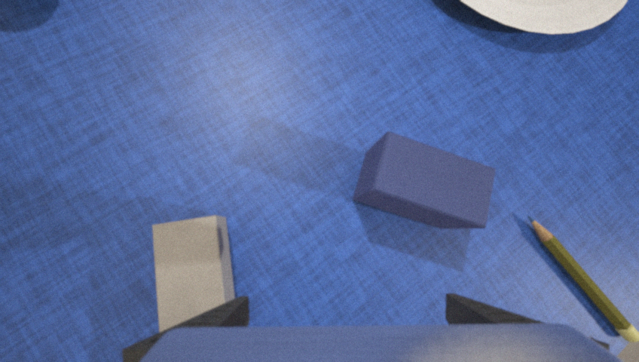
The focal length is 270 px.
**Question:** Where along the depth axis is pixel (175, 294), counting from the camera?
Options: 237mm | 156mm | 359mm
**Answer:** 156mm

**Question:** Could you tell me how far apart the pencil near (586, 283) and pixel (175, 294) really are?
Options: 298mm | 190mm | 468mm | 736mm
**Answer:** 298mm

**Question:** camera to the pencil near (586, 283) distance pls
Options: 805mm | 210mm | 412mm
**Answer:** 210mm

**Question:** For pixel (343, 126) and the block near (425, 183), how much farther from the camera is the first?
Options: 55mm | 16mm | 9mm | 30mm
**Answer:** 55mm

**Question:** How far from the camera would you say pixel (502, 30) is?
Options: 257mm | 541mm
**Answer:** 257mm

